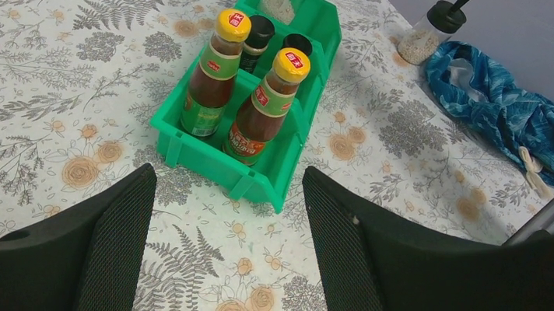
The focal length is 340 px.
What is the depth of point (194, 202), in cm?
40.8
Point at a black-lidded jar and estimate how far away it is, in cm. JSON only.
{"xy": [254, 46], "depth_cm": 45.2}
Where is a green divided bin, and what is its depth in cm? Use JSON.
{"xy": [259, 183], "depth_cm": 36.1}
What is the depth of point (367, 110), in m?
0.568
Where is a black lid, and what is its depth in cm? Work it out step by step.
Pixel: (445, 15)
Edge pixels: (443, 0), (465, 22)
Size in pixels = sqrt((465 - 443)^2 + (22 - 0)^2) = 31 px
Real size ≈ 5.5 cm
Distance from the camera = focal length * real size / size in pixels = 340 * 5.5 / 31 = 60.3 cm
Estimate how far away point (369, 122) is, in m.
0.554
